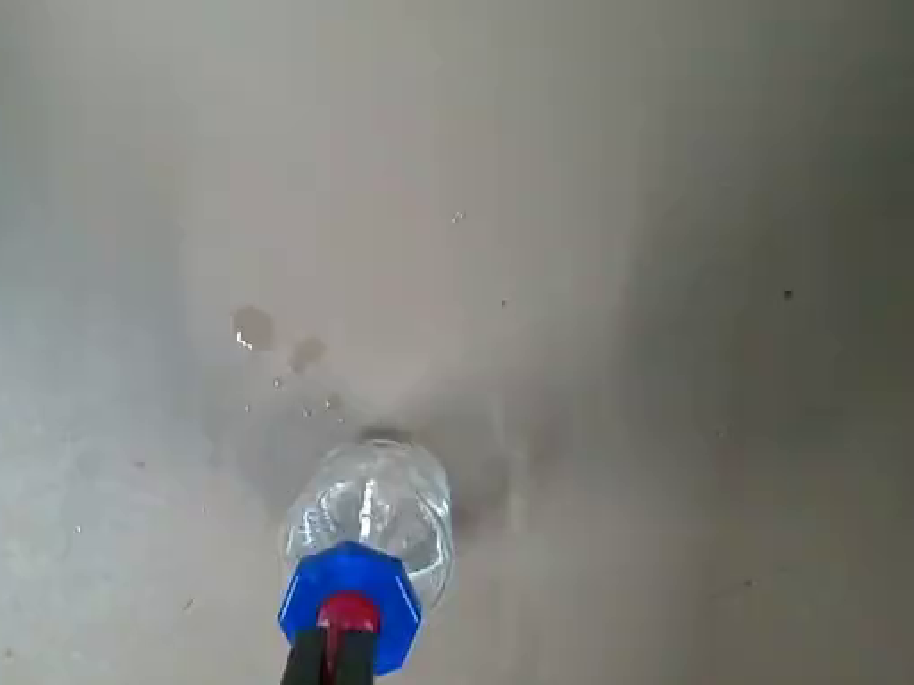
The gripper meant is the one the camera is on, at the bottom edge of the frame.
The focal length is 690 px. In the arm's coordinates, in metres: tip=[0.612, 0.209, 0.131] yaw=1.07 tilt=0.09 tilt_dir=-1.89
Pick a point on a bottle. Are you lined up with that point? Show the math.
Bottle: pixel (377, 509)
Where the gripper would land: (383, 516)
Error right in the picture: about 0.003 m
Error up in the picture: about 0.018 m
Picture right, in the arm's axes = (cos(yaw), sin(yaw)) = (cos(1.07), sin(1.07)) = (0.480, 0.877)
Picture up, in the arm's axes = (-sin(yaw), cos(yaw)) = (-0.877, 0.480)
Move = error right * picture right + error up * picture up = 0.003 * (0.480, 0.877) + 0.018 * (-0.877, 0.480) = (-0.014, 0.011) m
Target = tip + move = (0.612, 0.209) + (-0.014, 0.011) = (0.598, 0.220) m
Length of the move = sqrt((-0.014)^2 + 0.011^2) = 0.018 m
Lined up (within 0.02 m)? 0.018 < 0.02, so yes
